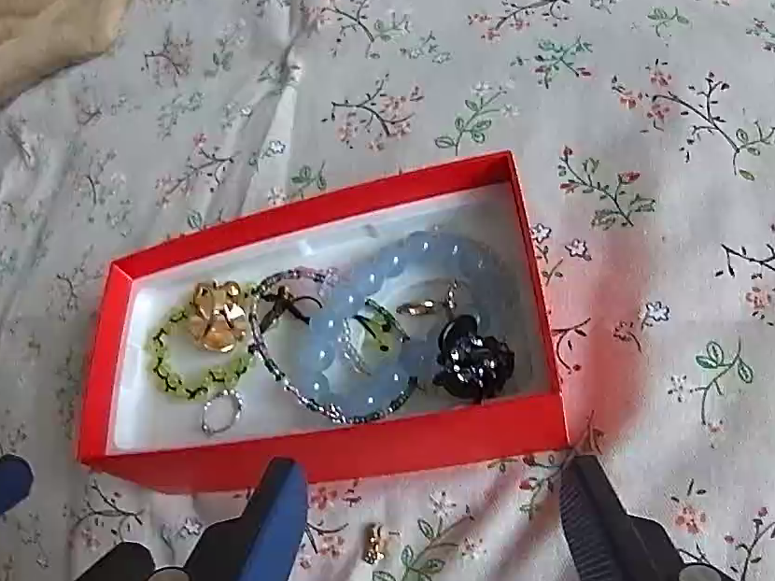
Q: Calculate the distance from the red box @ 499,428 to the black charm @ 478,364. A rough figure will do. Reply in plain English.
A: About 2 centimeters apart.
Q: Tell me if the black charm @ 478,364 would slide into a 4.7 centimeters opening without touching the sides. (yes/no)
A: Yes.
Q: Please report the distance between the lens and the red box. A rough figure will do. Reply in plain English.
A: Somewhere near 18 centimeters.
